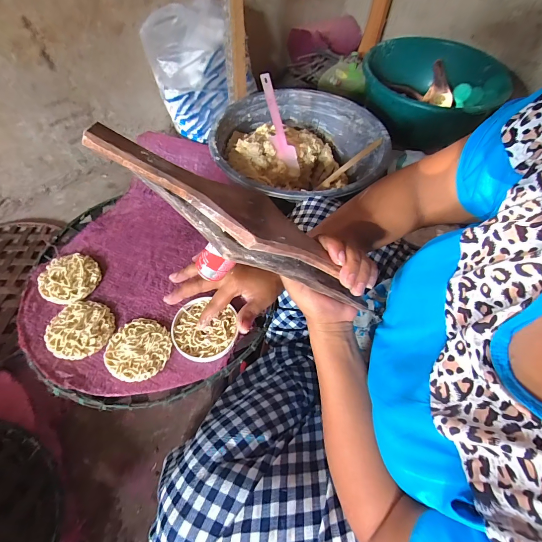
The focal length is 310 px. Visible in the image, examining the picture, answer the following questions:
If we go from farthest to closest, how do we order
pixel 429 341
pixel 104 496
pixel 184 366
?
pixel 104 496
pixel 184 366
pixel 429 341

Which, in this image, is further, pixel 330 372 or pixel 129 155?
pixel 330 372

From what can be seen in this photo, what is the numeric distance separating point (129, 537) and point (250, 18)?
1232 millimetres

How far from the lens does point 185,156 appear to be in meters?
0.861

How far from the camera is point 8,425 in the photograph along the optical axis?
1.587ft

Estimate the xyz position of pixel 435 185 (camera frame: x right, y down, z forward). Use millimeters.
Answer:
(179, -93, 340)

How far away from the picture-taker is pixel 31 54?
64.4cm

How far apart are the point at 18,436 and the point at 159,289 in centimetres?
31.8

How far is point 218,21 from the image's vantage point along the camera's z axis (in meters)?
0.774

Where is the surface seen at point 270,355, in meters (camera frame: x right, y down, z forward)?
(0.000, 0.141, 0.521)

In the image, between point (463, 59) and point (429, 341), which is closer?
point (429, 341)

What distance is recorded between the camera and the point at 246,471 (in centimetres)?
35.1

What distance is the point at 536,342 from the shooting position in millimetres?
205

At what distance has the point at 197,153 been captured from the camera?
87.5 centimetres

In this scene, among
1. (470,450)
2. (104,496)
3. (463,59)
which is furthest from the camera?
(463,59)

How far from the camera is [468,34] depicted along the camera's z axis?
3.347ft

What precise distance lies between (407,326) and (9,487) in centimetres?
56.8

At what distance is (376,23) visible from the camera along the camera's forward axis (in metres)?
1.193

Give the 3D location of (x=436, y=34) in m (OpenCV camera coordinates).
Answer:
(0.545, -0.780, 1.034)

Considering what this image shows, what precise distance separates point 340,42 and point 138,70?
2.614ft

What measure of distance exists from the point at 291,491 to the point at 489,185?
365 mm

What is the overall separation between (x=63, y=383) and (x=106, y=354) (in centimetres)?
5.5
